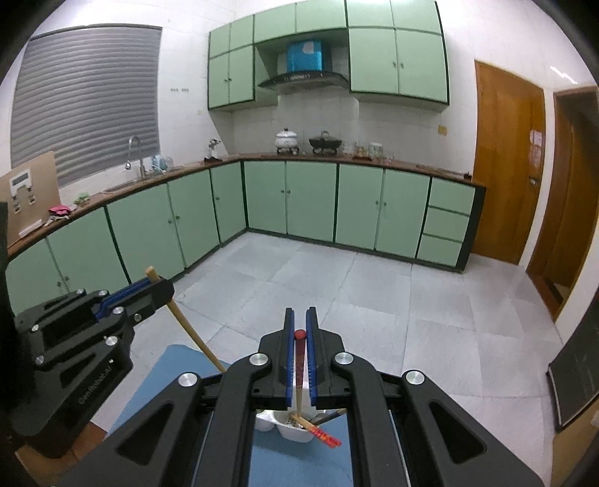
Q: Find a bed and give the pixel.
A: Not in the image
Q: What depth does the camera see the point at 262,320 at? Round it.
A: 1.3 m
Q: What margin of depth does the point at 114,204 have over the white holder at 295,436? Round it.
A: 0.7 m
